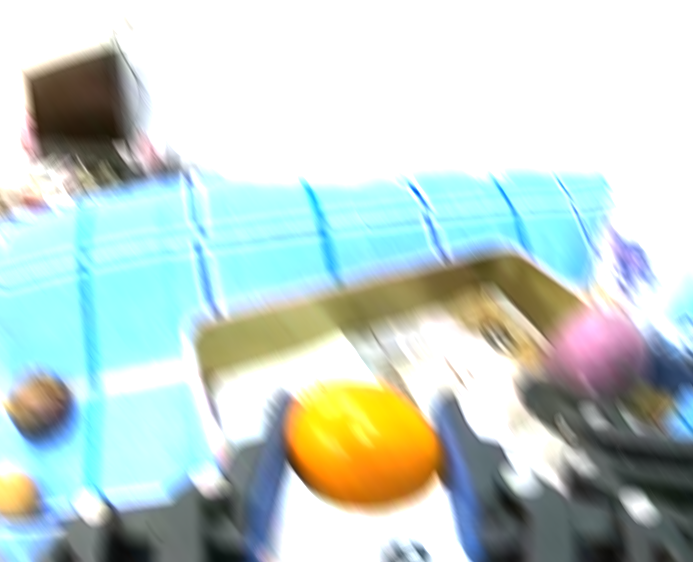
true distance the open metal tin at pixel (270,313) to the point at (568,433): 13.9 centimetres
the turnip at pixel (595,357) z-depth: 13.6 centimetres
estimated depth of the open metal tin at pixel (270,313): 19.0 centimetres
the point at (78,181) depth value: 133.8 centimetres
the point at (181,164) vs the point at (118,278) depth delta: 128.2 centimetres
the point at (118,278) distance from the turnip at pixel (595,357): 25.3 centimetres
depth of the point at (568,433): 12.2 centimetres
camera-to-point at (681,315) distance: 25.9 centimetres
